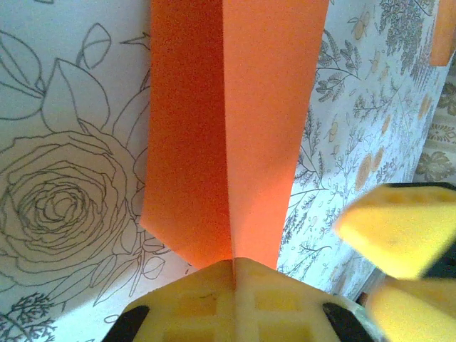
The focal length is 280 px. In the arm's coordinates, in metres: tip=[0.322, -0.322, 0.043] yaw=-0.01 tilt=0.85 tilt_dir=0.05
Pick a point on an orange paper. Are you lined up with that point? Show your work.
Orange paper: pixel (235, 62)
Where the gripper would land if lowered straight down: (213, 259)
Error right in the picture ≈ 0.023 m
Error up in the picture ≈ 0.065 m
Picture right, in the arm's axes = (cos(yaw), sin(yaw)) = (cos(-0.01), sin(-0.01)) = (1.000, -0.010)
Picture up, in the arm's axes = (-sin(yaw), cos(yaw)) = (0.010, 1.000)
Move = error right * picture right + error up * picture up = 0.023 * (1.000, -0.010) + 0.065 * (0.010, 1.000) = (0.024, 0.065) m
New position = tip + move = (0.322, -0.322) + (0.024, 0.065) = (0.346, -0.257) m
Distance to move = sqrt(0.024^2 + 0.065^2) = 0.069 m
Lined up (within 0.02 m)? 0.069 >= 0.02, so no
